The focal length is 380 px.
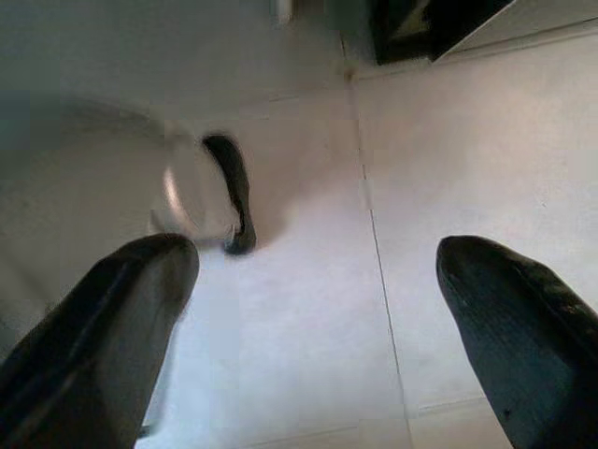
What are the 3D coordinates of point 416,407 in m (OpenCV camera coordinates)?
(0.200, 0.319, 0.645)

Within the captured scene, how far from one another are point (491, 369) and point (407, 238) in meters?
0.542

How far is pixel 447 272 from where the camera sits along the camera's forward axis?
3.79 inches

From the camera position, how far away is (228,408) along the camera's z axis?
64.8 cm

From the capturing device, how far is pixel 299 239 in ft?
1.985

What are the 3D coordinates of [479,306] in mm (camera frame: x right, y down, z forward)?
(39, 19, 81)

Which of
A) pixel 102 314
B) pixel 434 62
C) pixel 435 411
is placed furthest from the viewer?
pixel 435 411

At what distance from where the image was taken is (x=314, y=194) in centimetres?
59.3

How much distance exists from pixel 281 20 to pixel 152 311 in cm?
56.8

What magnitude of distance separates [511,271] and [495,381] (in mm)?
23

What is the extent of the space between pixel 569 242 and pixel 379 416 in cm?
42.2

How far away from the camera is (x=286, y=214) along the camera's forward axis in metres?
0.598

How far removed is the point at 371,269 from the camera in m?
0.611

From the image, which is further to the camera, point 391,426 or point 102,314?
point 391,426

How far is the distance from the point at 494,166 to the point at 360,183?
0.210 metres

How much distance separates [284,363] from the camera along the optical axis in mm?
636

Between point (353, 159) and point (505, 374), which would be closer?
point (505, 374)

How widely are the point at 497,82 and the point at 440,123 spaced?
10.1 centimetres

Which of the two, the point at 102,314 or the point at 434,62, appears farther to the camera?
the point at 434,62

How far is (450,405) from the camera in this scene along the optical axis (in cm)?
64.1

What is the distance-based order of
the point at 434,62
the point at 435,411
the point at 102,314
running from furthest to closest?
the point at 435,411, the point at 434,62, the point at 102,314

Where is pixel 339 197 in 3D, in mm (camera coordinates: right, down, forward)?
(63, -35, 594)

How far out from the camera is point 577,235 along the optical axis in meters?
0.597
